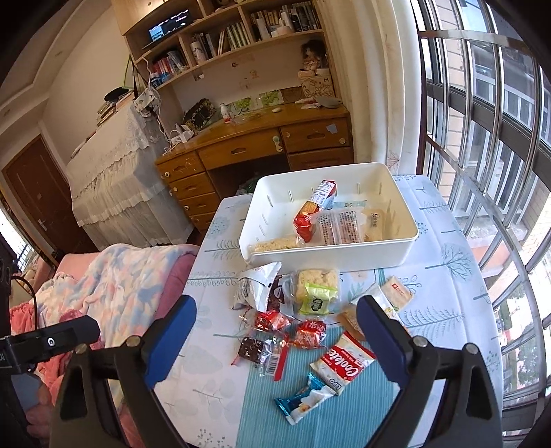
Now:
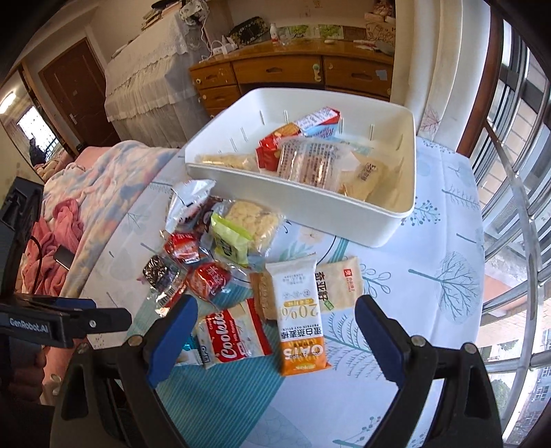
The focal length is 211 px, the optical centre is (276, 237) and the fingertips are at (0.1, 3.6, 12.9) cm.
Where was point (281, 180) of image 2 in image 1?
[330, 246]
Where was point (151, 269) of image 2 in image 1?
[250, 349]
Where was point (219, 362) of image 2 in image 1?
[348, 382]
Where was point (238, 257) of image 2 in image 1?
[325, 308]
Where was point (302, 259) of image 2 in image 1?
[369, 289]
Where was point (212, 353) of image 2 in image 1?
[340, 379]
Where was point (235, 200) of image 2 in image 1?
[297, 272]
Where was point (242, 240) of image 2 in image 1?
[333, 293]
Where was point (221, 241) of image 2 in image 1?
[314, 300]
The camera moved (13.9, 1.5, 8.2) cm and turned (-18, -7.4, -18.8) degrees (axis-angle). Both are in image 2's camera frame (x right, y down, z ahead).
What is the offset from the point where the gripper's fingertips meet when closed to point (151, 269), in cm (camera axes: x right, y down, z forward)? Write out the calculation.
Match in image 1: (250, 349)
Lens distortion: too large to triangulate
Depth ≈ 26.9 cm
Right of the camera ≈ -18.5 cm
Down from the camera ≈ 4.8 cm
Offset = (right, down, depth) − fingertips = (-18.5, 4.8, 26.9) − (0.1, 3.6, 12.9) = (-18.6, 1.2, 14.0) cm
Between the fingers? no
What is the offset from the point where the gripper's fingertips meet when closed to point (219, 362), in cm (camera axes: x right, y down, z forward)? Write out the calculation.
Match in image 1: (348, 382)
Lens distortion: too large to triangulate
Depth ≈ 19.8 cm
Right of the camera ≈ -6.3 cm
Down from the camera ≈ 13.9 cm
Offset = (right, down, depth) − fingertips = (-6.3, 13.9, 19.8) − (0.1, 3.6, 12.9) = (-6.4, 10.3, 6.9) cm
Between the fingers? no
